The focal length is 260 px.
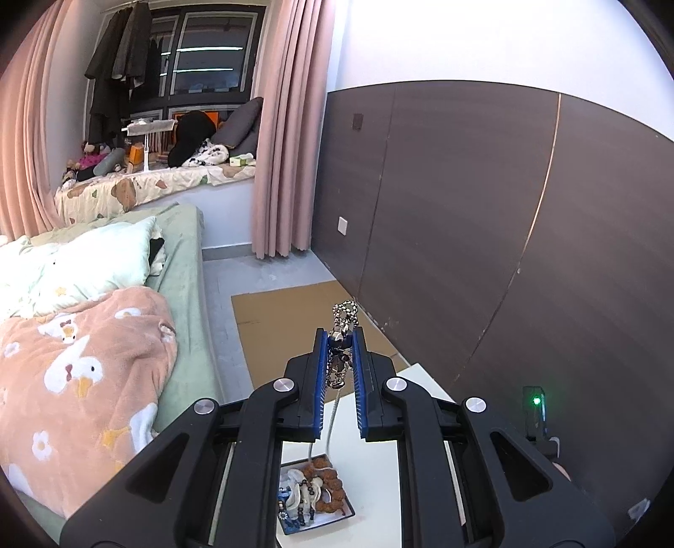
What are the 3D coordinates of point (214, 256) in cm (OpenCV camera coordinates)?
(-88.5, -9.8, 172.3)

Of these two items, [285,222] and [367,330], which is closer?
[367,330]

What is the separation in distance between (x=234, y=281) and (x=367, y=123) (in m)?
1.222

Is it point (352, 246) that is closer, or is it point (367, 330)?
point (367, 330)

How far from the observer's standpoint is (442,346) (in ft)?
3.154

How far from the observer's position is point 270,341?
118.8cm

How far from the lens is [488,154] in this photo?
0.675 meters

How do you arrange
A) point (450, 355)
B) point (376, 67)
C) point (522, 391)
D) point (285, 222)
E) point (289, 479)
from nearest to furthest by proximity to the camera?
point (289, 479)
point (522, 391)
point (450, 355)
point (376, 67)
point (285, 222)

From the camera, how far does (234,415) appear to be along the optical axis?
68mm

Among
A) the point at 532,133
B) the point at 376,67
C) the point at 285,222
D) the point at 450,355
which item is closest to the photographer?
the point at 532,133

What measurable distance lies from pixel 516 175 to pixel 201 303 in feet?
3.432

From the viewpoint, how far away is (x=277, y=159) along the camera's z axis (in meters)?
1.461

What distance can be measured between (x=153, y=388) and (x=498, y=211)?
3.344 ft

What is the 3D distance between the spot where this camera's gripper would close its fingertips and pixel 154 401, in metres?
0.467

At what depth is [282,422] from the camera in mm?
65

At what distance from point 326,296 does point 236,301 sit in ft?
1.752

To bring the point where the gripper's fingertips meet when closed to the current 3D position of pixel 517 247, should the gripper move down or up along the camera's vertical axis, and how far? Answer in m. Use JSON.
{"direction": "up", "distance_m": 0.105}

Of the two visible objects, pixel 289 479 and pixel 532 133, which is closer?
pixel 289 479

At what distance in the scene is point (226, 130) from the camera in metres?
1.634

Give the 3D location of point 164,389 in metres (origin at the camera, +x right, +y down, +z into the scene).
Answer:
(-0.368, 0.254, 0.420)

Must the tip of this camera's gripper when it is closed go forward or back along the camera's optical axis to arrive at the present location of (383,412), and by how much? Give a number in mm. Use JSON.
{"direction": "back", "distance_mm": 62}

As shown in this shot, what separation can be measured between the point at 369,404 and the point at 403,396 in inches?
0.42

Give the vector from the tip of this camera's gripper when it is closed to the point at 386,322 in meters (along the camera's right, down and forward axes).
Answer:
(0.249, 0.230, 1.158)

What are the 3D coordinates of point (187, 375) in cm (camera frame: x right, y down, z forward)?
(-33.4, 23.4, 47.4)

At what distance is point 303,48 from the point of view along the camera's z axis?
1123 mm

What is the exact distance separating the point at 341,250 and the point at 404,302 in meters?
0.600

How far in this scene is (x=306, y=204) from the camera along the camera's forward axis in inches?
68.42
